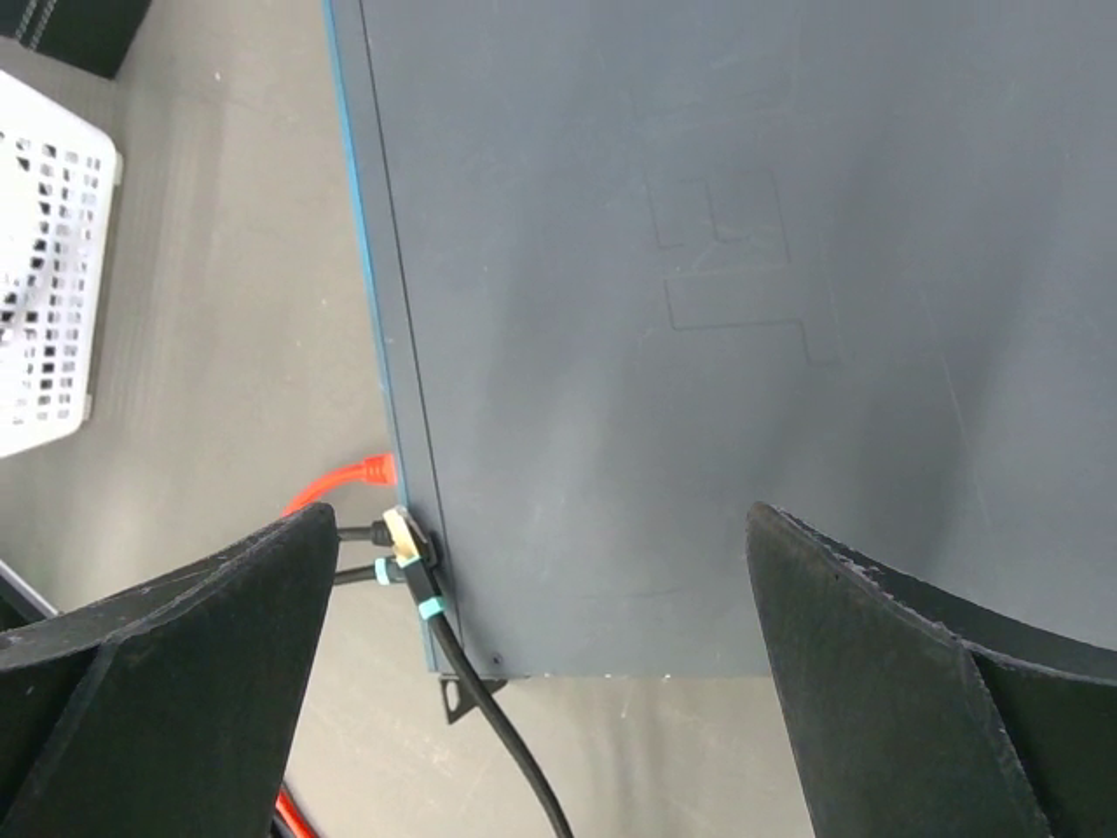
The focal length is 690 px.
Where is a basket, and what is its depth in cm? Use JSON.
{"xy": [60, 166], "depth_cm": 36.7}
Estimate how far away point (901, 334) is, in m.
0.19
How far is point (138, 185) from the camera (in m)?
0.41
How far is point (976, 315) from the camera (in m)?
0.18
